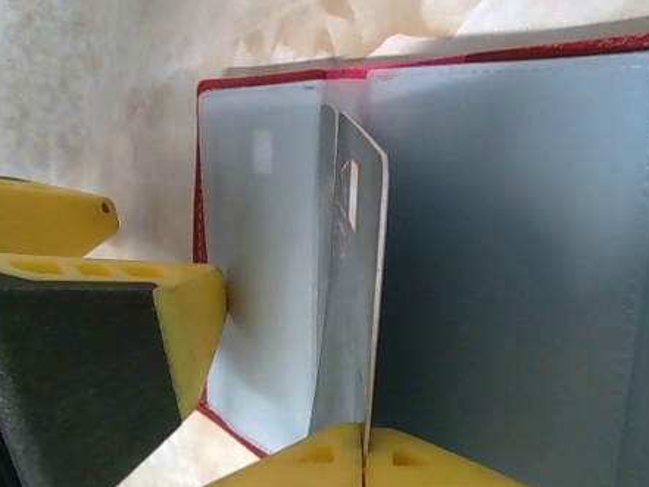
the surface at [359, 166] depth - 0.105m
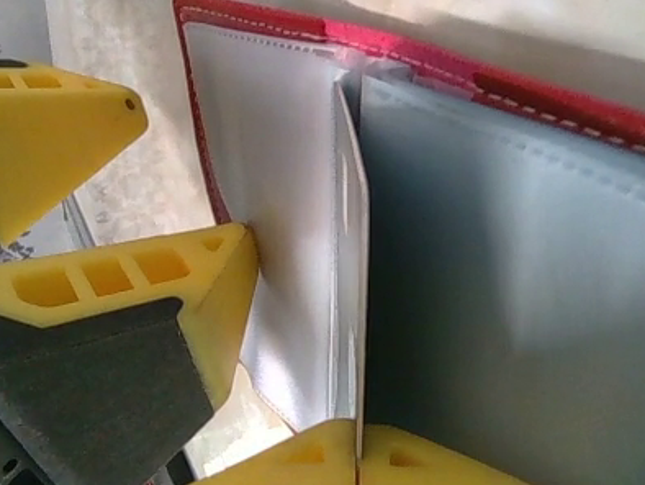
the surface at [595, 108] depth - 0.066m
